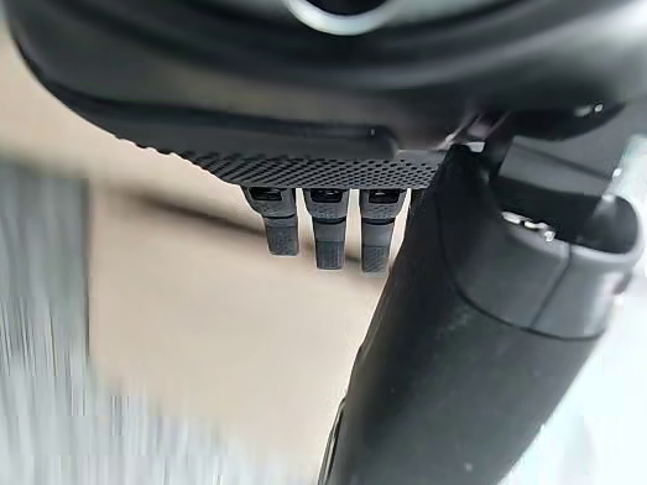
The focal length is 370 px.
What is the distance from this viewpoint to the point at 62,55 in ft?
0.18

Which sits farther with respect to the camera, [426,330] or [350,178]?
[350,178]

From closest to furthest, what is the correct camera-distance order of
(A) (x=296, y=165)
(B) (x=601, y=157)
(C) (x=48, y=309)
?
(B) (x=601, y=157), (A) (x=296, y=165), (C) (x=48, y=309)

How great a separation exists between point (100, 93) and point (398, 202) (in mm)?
97

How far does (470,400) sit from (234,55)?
0.06 m

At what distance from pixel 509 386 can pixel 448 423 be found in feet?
0.04

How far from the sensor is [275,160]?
3.44 inches

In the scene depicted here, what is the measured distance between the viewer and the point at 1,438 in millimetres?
816

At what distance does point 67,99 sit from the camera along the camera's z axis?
2.50 inches

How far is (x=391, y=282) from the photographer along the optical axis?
0.229 feet

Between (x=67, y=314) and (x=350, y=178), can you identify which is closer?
(x=350, y=178)

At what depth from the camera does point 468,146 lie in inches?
2.35

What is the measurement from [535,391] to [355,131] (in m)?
0.05

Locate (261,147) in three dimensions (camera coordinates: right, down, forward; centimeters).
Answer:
(-1.0, -1.6, 6.6)

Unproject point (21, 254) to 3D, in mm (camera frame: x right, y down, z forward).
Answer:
(-559, 23, 765)

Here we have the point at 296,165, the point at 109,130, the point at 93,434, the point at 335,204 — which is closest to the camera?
the point at 109,130

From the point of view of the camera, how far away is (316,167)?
0.311 ft

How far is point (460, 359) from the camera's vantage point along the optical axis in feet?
0.19

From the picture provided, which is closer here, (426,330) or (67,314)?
(426,330)

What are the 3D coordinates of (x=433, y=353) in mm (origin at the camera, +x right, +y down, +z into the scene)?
(18, 18, 59)

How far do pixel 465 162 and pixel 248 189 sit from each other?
0.09m

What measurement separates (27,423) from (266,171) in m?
1.05

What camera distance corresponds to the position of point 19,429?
33.26 inches
